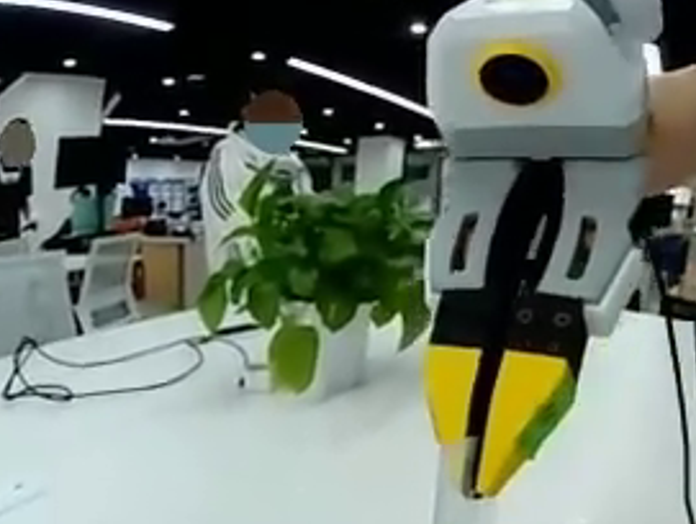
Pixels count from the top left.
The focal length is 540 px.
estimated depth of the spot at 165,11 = 443.0 cm
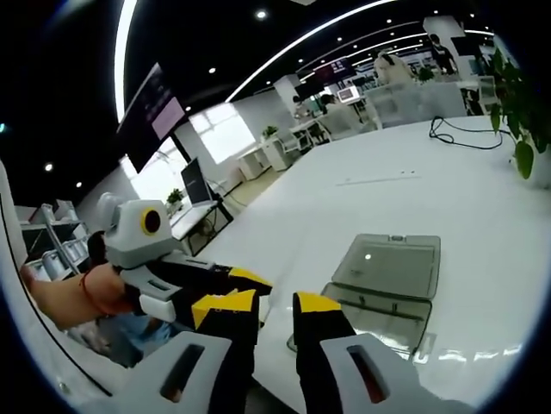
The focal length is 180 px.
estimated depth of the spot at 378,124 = 144.9 cm
